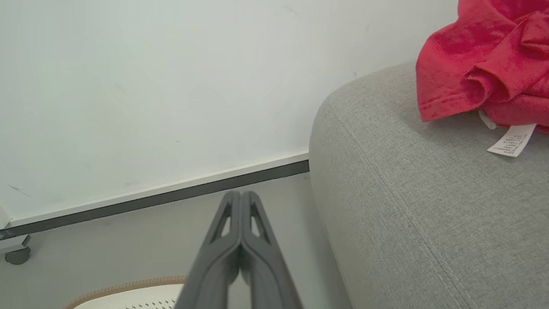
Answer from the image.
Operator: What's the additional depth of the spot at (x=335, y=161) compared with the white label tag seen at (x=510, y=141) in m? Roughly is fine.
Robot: 0.14
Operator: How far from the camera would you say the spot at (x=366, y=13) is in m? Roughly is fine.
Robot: 0.66
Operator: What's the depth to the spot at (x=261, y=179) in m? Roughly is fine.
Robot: 0.85
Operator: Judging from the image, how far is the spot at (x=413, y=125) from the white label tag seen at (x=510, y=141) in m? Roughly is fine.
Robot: 0.09
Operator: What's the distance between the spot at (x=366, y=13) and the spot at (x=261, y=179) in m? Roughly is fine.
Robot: 0.48
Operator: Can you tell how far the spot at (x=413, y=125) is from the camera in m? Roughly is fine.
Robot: 0.32
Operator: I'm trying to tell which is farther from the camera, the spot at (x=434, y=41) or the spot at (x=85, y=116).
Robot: spot at (x=85, y=116)
